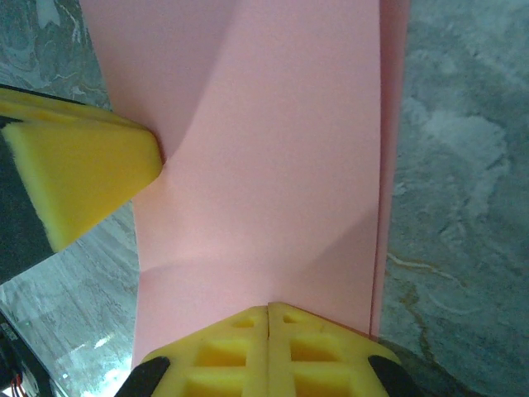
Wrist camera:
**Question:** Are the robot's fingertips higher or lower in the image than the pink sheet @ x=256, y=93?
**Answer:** lower

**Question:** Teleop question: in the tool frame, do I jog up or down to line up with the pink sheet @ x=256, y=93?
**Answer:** up

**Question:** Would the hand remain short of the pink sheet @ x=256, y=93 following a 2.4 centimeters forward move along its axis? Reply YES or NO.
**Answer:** NO

